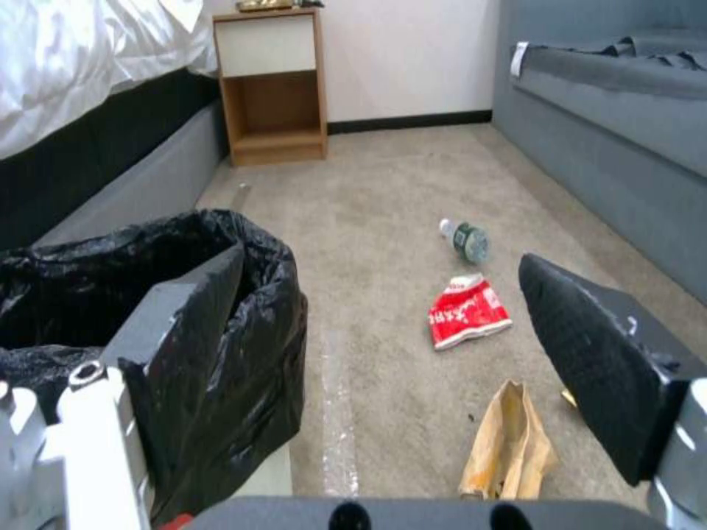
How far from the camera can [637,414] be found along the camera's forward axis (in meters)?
0.083

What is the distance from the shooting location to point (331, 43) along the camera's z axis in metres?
1.650

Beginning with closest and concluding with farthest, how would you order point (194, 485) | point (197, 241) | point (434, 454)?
point (194, 485) < point (197, 241) < point (434, 454)

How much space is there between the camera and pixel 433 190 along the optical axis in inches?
48.13

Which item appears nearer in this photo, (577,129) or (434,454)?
(434,454)

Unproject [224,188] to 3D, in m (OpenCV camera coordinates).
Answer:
(-0.480, -0.215, 1.337)

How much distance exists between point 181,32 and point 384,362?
3.127 feet

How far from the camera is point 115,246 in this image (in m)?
0.405

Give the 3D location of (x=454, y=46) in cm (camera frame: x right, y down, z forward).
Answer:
(46.9, -77.0, 167.4)

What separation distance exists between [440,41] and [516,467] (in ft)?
5.174

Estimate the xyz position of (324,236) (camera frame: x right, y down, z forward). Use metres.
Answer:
(-0.084, -0.062, 1.024)

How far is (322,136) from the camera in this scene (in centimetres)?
149.2

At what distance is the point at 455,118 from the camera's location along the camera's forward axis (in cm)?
180.5

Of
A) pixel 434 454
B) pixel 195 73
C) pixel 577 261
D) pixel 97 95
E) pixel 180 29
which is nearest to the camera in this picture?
pixel 434 454

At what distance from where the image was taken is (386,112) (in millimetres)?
1781

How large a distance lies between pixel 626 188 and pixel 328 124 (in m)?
1.268

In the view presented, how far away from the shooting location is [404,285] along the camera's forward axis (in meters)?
0.825

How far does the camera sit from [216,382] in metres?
0.247

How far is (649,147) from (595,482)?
620mm

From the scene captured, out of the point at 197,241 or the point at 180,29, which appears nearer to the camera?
the point at 197,241

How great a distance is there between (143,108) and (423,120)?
1.249m

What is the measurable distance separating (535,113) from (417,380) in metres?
1.057

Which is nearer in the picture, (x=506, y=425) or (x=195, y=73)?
(x=506, y=425)
